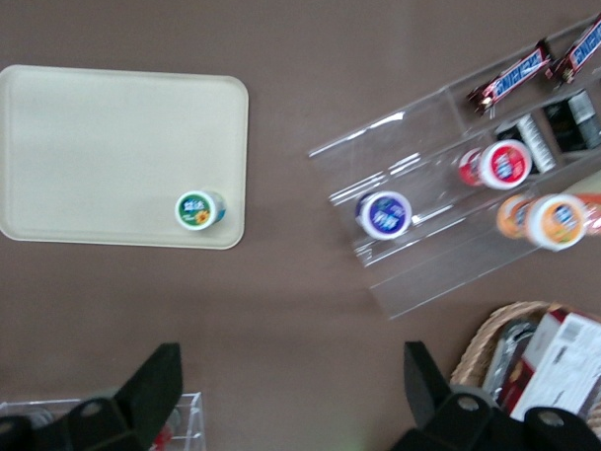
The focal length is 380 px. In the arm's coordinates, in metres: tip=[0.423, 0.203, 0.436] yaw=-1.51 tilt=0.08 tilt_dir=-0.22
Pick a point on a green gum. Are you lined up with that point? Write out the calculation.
Green gum: pixel (196, 208)
Going straight down, the gripper lands at: (310, 233)
Error right in the image ≈ -0.152 m
Error up in the image ≈ 0.046 m
Image right, in the arm's axes = (cos(yaw), sin(yaw)) = (cos(-1.51), sin(-1.51)) = (0.061, -0.998)
Image up, in the arm's axes = (-sin(yaw), cos(yaw)) = (0.998, 0.061)
Move = error right * image right + error up * image up = -0.152 * (0.061, -0.998) + 0.046 * (0.998, 0.061) = (0.037, 0.155) m
Target = tip + move = (0.423, 0.203) + (0.037, 0.155) = (0.460, 0.358) m
Distance to move = sqrt(0.037^2 + 0.155^2) = 0.159 m
Lined up (within 0.02 m)? 0.159 >= 0.02, so no
